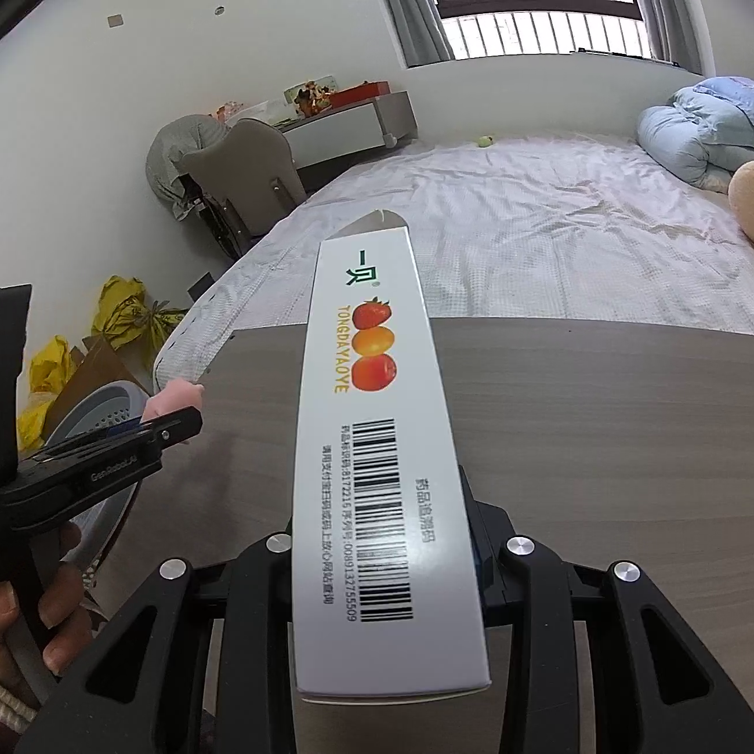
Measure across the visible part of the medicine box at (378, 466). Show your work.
Physical size ≈ 3.9 cm
Edges: (294, 477), (455, 458)
Size in the image = √((455 - 294)² + (477 - 458)²) = 162 px
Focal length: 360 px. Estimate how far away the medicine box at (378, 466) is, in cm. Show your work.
Depth = focal length · physical size / size in the image = 360 · 3.9 / 162 = 8.7 cm
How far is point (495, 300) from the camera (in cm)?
42.7
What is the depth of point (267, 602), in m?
0.06
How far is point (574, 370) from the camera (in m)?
0.21
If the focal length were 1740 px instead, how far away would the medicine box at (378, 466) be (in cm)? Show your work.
Depth = focal length · physical size / size in the image = 1740 · 3.9 / 162 = 41.9 cm
